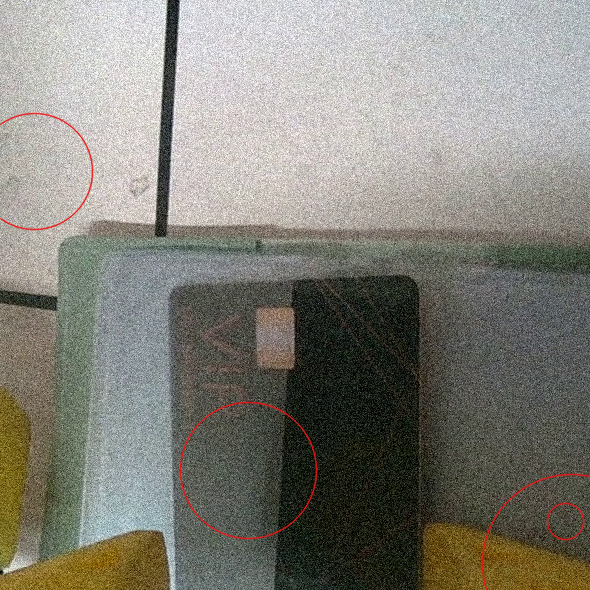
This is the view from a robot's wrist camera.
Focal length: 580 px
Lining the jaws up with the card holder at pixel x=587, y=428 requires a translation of 4 centimeters to the right and 2 centimeters up.
